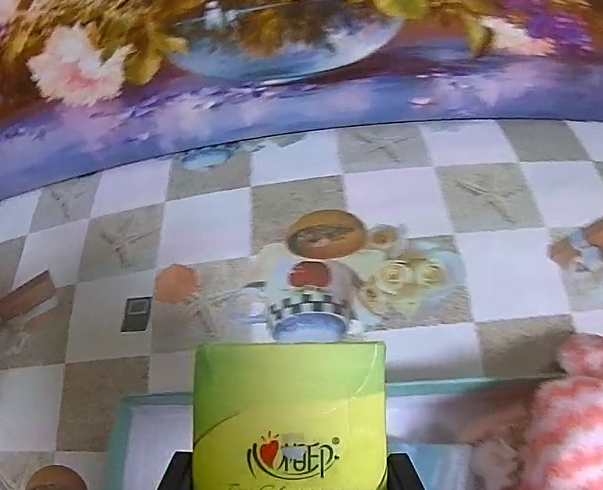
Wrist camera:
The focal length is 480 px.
The spot at (97, 484) appears at a camera distance of 239 millimeters.
In this photo, of the green tissue pack at (291, 475) and the spot at (551, 477), the more distant one is the spot at (551, 477).
The 3D distance between the green tissue pack at (291, 475) and the spot at (97, 484) comes to 208 millimeters.
The spot at (551, 477) and the spot at (363, 411) sit about 107 millimeters from each other.
